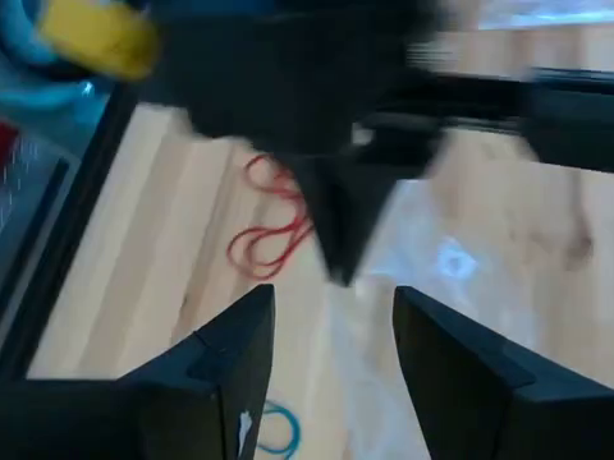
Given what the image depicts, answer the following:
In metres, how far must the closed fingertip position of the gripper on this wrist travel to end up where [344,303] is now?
0.214

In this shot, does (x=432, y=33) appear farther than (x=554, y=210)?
No

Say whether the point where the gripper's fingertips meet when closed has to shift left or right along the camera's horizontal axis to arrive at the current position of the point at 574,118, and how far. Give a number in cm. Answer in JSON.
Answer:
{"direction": "right", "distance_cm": 6.5}

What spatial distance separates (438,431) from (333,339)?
23.6 cm

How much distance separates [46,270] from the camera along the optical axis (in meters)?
0.398

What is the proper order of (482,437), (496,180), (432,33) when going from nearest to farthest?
1. (482,437)
2. (432,33)
3. (496,180)

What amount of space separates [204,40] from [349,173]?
7.7 cm

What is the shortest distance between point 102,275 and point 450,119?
36.3cm

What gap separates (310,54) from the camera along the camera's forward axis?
0.283 feet

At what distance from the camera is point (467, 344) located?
7.2 cm

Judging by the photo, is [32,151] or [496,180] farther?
[32,151]

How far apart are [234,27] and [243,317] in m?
0.061

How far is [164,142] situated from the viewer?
0.440m

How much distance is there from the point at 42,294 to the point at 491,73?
0.461 metres

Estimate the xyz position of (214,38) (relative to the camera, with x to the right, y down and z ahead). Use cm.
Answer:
(-2.1, -4.3, 9.3)

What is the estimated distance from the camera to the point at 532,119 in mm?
118

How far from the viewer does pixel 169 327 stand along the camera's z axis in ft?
1.161

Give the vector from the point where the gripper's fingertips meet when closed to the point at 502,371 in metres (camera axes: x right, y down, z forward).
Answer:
(0.022, 0.001, -0.047)

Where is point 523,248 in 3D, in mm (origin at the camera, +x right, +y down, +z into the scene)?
(155, 13, 299)

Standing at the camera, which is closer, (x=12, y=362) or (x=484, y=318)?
(x=484, y=318)

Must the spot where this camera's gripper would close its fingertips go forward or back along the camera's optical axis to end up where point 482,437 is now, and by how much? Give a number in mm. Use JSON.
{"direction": "back", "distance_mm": 45}

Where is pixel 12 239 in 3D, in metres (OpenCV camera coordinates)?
(-0.993, 0.032, 1.359)

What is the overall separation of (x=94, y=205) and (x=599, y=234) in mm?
453

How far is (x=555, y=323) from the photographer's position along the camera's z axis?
0.903ft

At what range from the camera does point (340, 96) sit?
93 millimetres

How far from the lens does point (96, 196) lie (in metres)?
0.436

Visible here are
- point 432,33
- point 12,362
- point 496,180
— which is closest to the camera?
point 432,33
